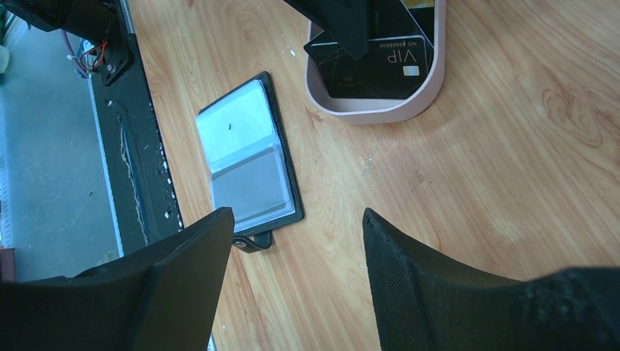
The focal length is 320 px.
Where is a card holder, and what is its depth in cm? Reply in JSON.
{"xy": [252, 182], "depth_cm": 30.9}
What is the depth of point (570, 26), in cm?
20.4
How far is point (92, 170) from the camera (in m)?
0.485
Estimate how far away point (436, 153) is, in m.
0.238
